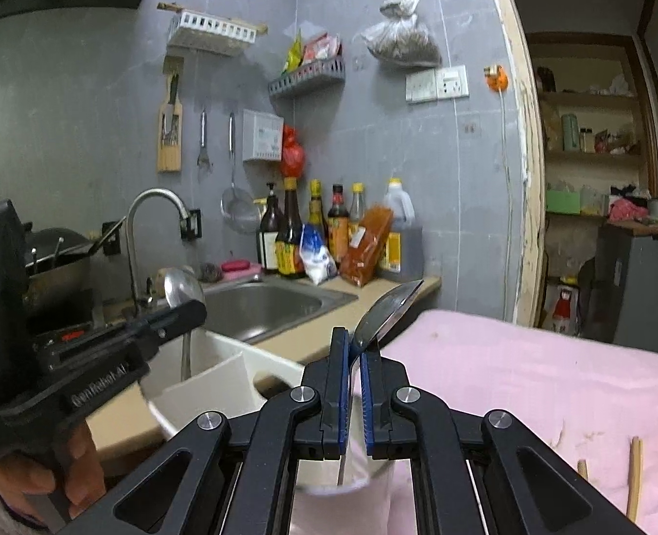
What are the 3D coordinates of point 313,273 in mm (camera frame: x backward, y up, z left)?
(-746, -15, 39)

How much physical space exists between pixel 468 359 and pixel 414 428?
0.319 meters

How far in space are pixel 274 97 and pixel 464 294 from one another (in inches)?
33.70

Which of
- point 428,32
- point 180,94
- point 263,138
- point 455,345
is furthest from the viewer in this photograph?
point 263,138

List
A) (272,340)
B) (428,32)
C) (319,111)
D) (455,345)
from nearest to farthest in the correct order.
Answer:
1. (455,345)
2. (272,340)
3. (428,32)
4. (319,111)

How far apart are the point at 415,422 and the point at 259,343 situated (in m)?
0.399

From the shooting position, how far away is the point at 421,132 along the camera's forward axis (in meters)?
0.680

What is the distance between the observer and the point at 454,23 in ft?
1.740

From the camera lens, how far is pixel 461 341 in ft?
1.260

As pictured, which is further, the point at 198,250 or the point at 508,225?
the point at 198,250

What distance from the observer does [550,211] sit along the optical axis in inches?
53.15

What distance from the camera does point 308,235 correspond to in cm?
76.0

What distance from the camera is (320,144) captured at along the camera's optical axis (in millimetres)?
911

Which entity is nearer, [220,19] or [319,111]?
[220,19]

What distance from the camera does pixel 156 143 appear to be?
2.119 feet

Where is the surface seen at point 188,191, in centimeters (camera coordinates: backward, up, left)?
(-74.6, 20.5, 39.1)

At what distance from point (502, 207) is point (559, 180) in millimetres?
1359

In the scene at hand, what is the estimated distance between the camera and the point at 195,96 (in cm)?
69.4

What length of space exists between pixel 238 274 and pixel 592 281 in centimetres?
155.7

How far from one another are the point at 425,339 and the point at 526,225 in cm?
39.9

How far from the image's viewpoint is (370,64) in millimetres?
725

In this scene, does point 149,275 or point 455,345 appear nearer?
point 455,345

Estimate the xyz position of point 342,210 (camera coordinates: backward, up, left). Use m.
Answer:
(-0.847, 0.163, -0.038)
